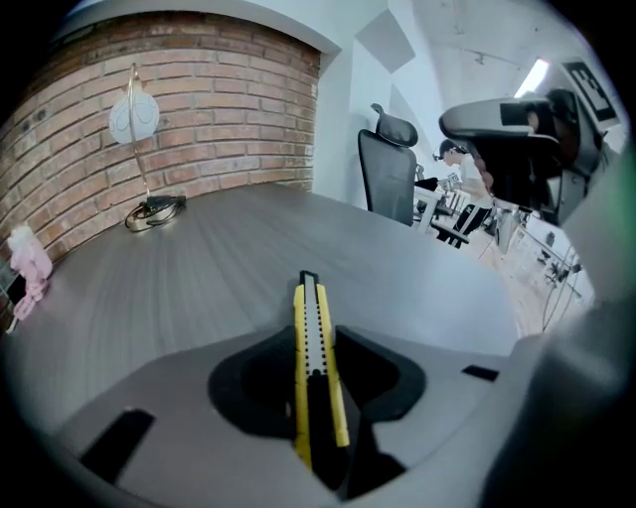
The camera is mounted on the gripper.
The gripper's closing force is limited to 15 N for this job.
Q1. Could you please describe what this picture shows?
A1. A fisheye view shows a grey tabletop with a yellow and black tool resembling a utility knife in front, a slender metal stand with a pale disc and a pink item farther back, a brick wall behind, and office chairs and a person to the right.

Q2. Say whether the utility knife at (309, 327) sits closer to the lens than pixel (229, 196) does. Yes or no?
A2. yes

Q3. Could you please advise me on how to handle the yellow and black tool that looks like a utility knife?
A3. Please grip it by its body and keep clear of the end where a blade could come out.

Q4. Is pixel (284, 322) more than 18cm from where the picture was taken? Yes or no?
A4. no

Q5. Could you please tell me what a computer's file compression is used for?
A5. It makes files smaller so they take up less storage and can be sent faster.

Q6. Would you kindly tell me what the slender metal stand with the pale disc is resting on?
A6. It is resting on the grey tabletop.

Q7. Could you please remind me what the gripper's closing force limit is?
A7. The closing force limit is 15 N.

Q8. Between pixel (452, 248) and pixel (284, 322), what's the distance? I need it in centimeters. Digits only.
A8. 32.7

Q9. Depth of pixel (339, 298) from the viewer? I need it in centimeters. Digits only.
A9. 14.0

